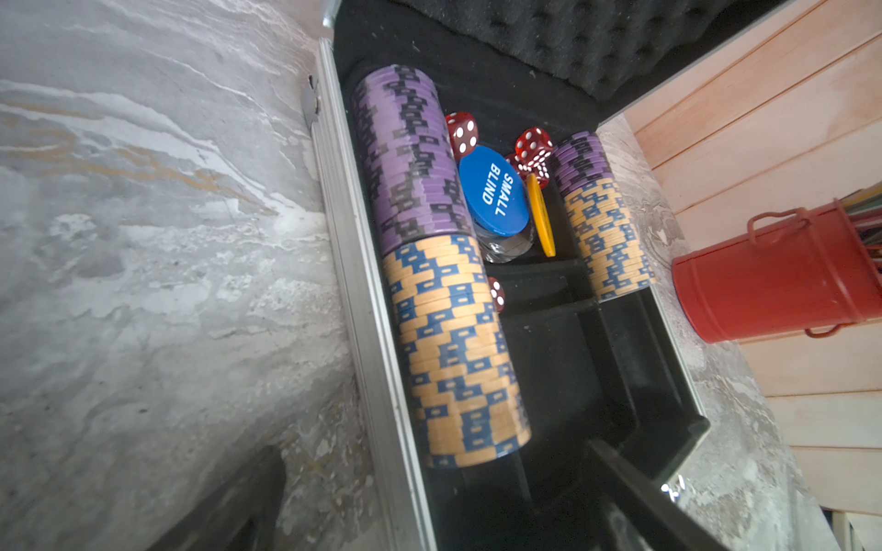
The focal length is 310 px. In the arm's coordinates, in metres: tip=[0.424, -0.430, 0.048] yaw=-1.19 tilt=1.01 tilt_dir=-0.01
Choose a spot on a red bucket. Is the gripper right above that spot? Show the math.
Red bucket: pixel (791, 276)
Where the gripper would land: (433, 457)
Offset right in the image ≈ 0.306 m
Offset up in the image ≈ 0.113 m
Image right, in the arm's axes = (cos(yaw), sin(yaw)) = (cos(-1.19), sin(-1.19)) = (0.372, -0.928)
Image up, in the arm's axes = (-sin(yaw), cos(yaw)) = (0.928, 0.372)
Move = offset right × image right + offset up × image up = 0.306 × (0.372, -0.928) + 0.113 × (0.928, 0.372) = (0.219, -0.242) m
New position = tip + move = (0.424, -0.430) + (0.219, -0.242) = (0.643, -0.672) m
Length of the move = √(0.219² + (-0.242)²) = 0.326 m
Lined up (within 0.02 m)? 0.326 ≥ 0.02, so no
